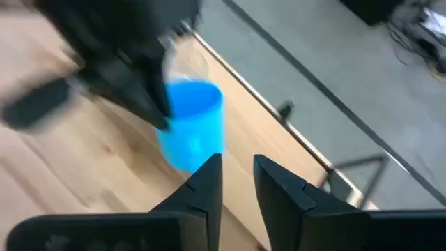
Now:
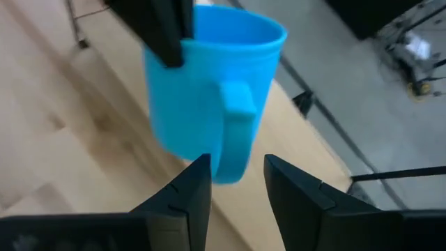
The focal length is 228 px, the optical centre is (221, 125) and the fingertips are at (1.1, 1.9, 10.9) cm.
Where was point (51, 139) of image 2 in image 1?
[105, 161]
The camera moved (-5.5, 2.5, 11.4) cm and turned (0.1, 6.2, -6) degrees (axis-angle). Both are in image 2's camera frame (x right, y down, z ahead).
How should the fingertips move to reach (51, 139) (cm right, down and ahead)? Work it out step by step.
Match in image 1: (105, 161)
Lens distortion: small, but the point shifts too little to triangulate reliably
Depth by eye ~ 25.7 cm
Right of the camera ~ -19.4 cm
Down from the camera ~ 1.7 cm
From the fingertips = (right, down, depth) - fingertips = (-19.4, 1.7, 25.7) - (1.1, 1.9, 10.9) = (-20.5, -0.2, 14.8) cm
Would closing now pinch that exact spot? no
